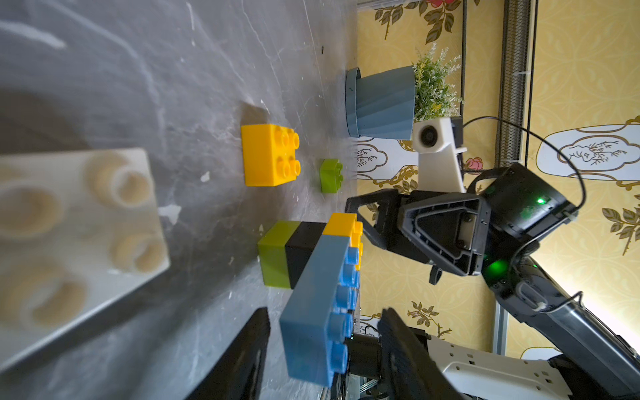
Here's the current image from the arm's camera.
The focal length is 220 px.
A laser rangefinder at the camera fires one pulse that strikes both the green brick located at (272, 243) and the blue brick located at (316, 321). Does the reflection off the green brick located at (272, 243) come back earlier?
[A] no [B] yes
Answer: [A] no
Does reaching the green brick located at (272, 243) with the camera take a longer move than reaching the blue brick located at (316, 321)?
[A] no [B] yes
Answer: [B] yes
Reading the photo as a north-up map, which of the green brick located at (272, 243) or the yellow square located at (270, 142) would you reach first when walking in from its southern edge?
[A] the green brick [B] the yellow square
Answer: [A] the green brick
